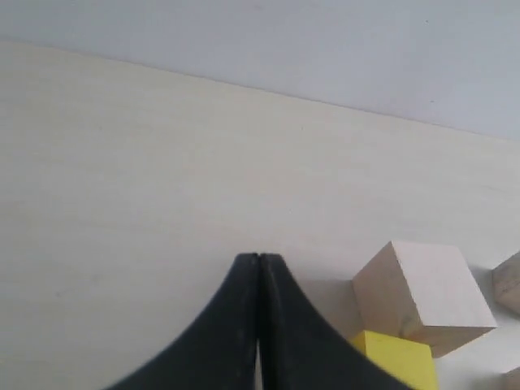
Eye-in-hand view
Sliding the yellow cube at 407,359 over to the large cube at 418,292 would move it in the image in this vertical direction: up.
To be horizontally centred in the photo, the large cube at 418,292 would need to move left.
